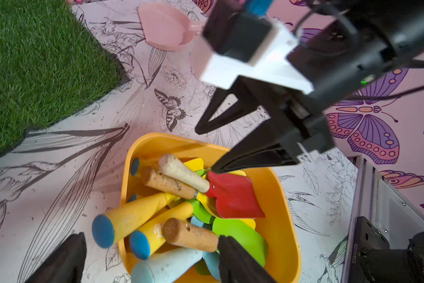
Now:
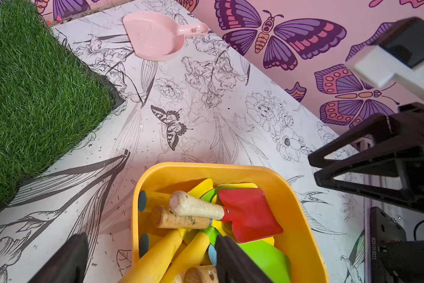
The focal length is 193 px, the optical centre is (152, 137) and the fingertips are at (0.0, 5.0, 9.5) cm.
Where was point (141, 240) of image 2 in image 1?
[129, 195]
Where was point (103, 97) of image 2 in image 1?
[111, 72]
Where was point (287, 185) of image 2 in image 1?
[277, 180]
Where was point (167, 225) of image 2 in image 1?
[154, 184]
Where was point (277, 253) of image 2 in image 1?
[257, 236]
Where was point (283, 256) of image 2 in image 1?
[262, 240]
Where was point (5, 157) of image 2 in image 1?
[16, 106]
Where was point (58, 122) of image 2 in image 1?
[67, 86]
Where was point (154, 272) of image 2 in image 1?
[137, 214]
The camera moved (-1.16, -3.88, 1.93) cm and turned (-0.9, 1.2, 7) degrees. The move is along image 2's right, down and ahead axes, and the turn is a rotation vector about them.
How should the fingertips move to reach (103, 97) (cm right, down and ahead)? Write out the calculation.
Match in image 1: (111, 72)
Lens distortion: small, but non-square pixels can throw off triangulation
Depth: about 30.1 cm
Right of the camera: about -7.6 cm
Down from the camera: about -5.8 cm
Offset = (right, down, depth) - fingertips = (-7.6, -5.8, 30.1) - (0.0, 5.0, 9.5) = (-7.6, -10.8, 20.6) cm
Between the fingers? no
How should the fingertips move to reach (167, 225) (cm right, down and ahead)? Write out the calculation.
Match in image 1: (154, 184)
Lens distortion: small
With the camera's turn undone = (154, 184) rotated by (0.9, -1.2, -7) degrees = (155, 180)
Parallax in y = 180 - 225 = -45 px
Pixels from centre = 180 - 137 = 43 px
Depth = (focal length * move down - pixels from centre * move ahead) / parallax = (193 * (-3.88) - 43 * 1.93) / (-45) = (-748.84 - 82.99) / (-45) = -831.83 / (-45) = 18.5 cm
Right of the camera: about 1.4 cm
Down from the camera: about 7.9 cm
Offset = (right, down, depth) - fingertips = (1.4, 7.9, 18.5) - (0.0, 5.0, 9.5) = (1.4, 2.9, 9.0) cm
Between the fingers? no
